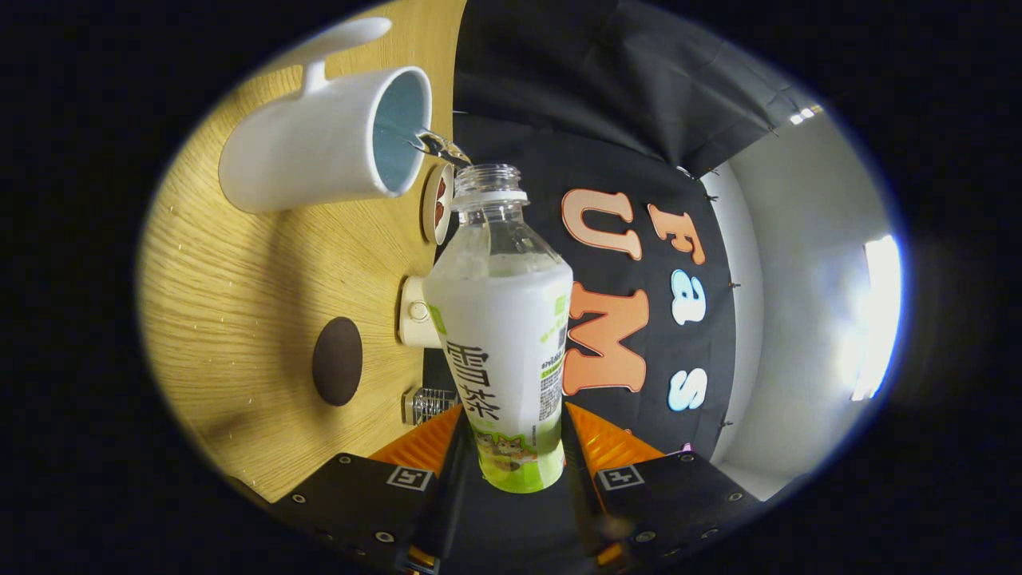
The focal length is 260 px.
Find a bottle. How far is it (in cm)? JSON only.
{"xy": [498, 282], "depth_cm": 7.6}
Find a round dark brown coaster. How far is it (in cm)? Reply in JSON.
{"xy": [338, 344], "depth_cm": 21.9}
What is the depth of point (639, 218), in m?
0.87
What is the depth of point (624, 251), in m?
0.81
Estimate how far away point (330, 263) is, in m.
0.21
